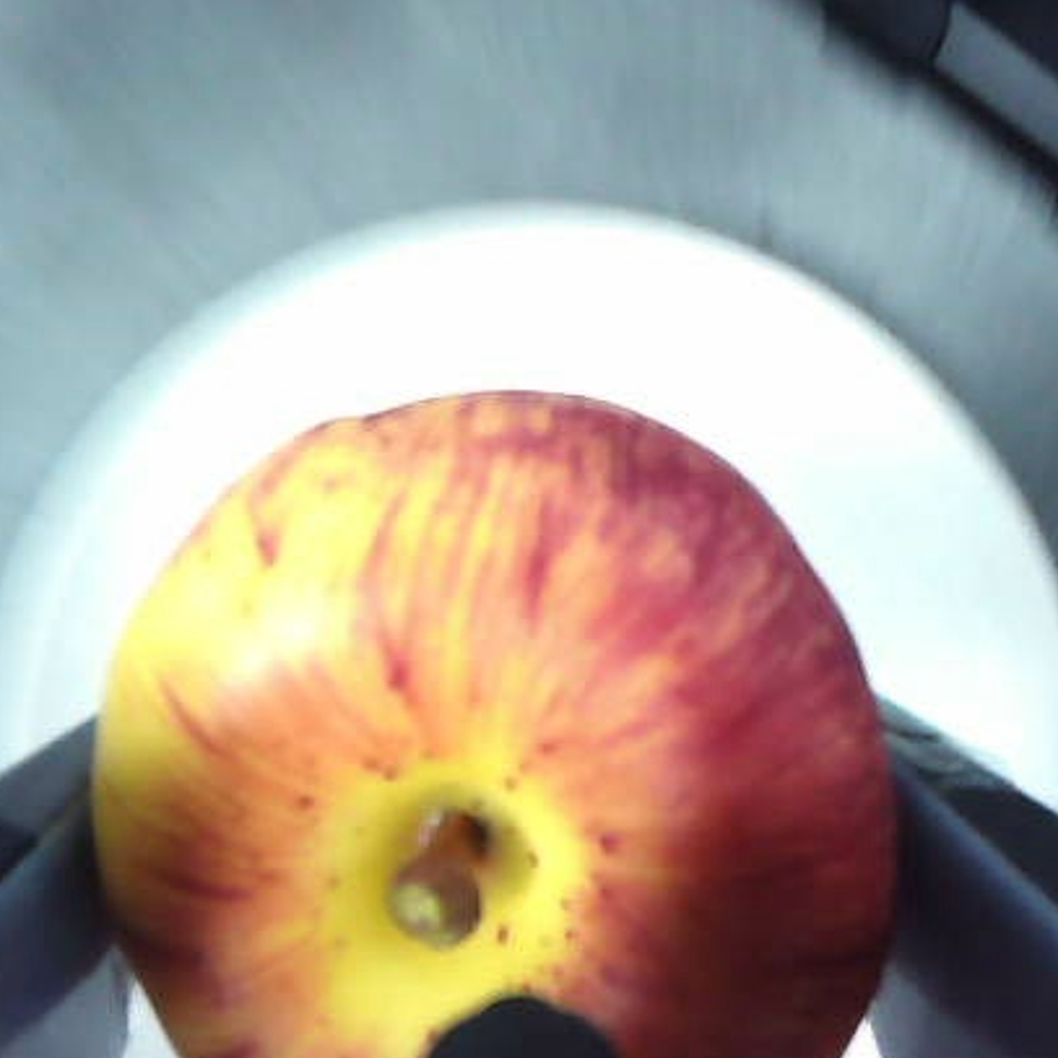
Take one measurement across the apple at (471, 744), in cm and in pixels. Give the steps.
Real span ≈ 6.8 cm
Edges: (97, 744), (882, 744)
Span in the image = 882 - 97 = 785 px
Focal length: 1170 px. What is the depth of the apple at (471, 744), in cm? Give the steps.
Depth = focal length * real span / span in the image = 1170 * 6.8 / 785 = 10.1 cm
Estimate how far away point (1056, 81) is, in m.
0.24
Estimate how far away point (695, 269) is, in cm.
24.1
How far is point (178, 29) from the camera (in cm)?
29.4
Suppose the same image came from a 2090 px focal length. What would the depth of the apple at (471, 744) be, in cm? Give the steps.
Depth = focal length * real span / span in the image = 2090 * 6.8 / 785 = 18.1 cm
